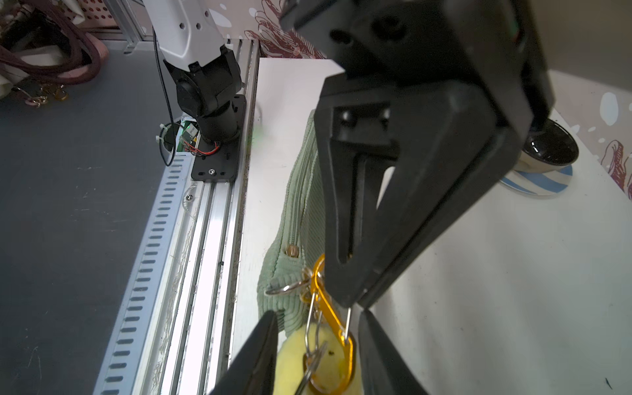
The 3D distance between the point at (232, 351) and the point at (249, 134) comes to 12.9 in.
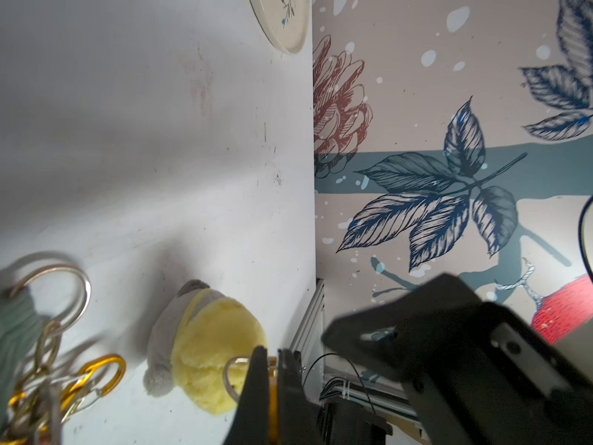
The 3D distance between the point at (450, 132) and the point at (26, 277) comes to 23.0 in.
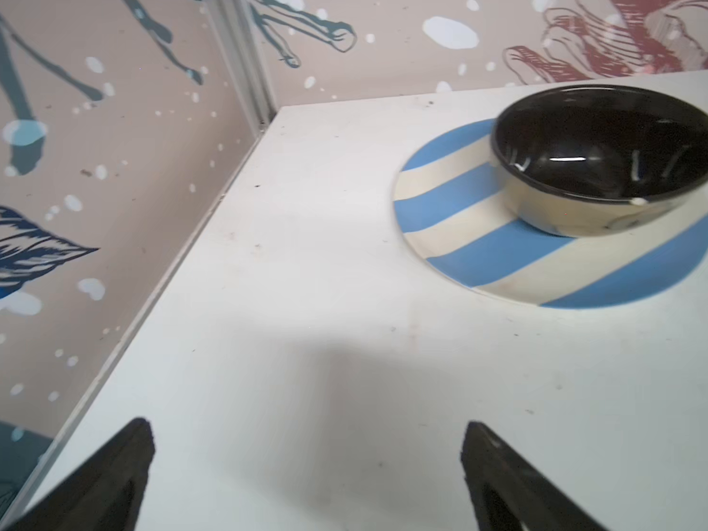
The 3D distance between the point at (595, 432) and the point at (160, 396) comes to 10.2 in.
